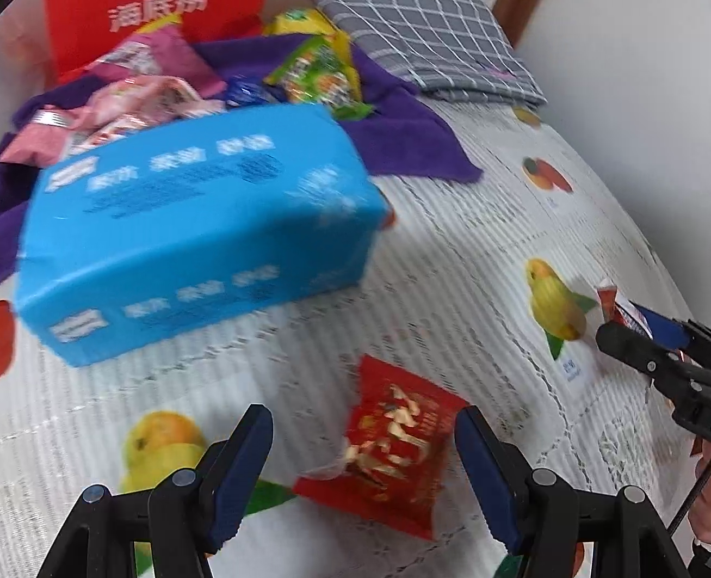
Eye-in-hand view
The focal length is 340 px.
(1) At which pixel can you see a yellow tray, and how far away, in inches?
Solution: not in the image
(2) Which of the point at (549, 104) and the point at (99, 224) is at the greater distance from the camera?
Solution: point at (549, 104)
(3) Point to a red snack packet, then give the depth in inches.
Solution: (394, 445), 4.2 inches
(4) Is a blue tissue pack in the frame? (yes/no)
Solution: yes
(5) Can you tell how far the point at (399, 72) is from the camera? Use inches. Number only.
Solution: 11.0
